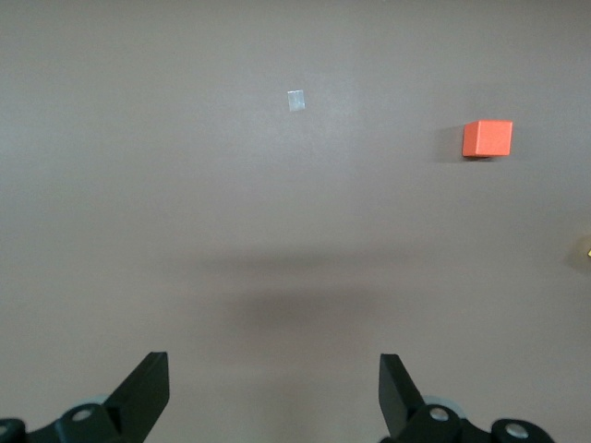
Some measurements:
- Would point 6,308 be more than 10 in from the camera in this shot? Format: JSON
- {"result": true}
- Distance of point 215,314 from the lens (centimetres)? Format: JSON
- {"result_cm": 60.7}
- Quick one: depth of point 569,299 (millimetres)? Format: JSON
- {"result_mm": 592}
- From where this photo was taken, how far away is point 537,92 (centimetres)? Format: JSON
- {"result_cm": 54.7}
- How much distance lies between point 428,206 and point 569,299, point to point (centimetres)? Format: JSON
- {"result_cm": 28.9}
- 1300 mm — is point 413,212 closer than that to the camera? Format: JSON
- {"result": true}
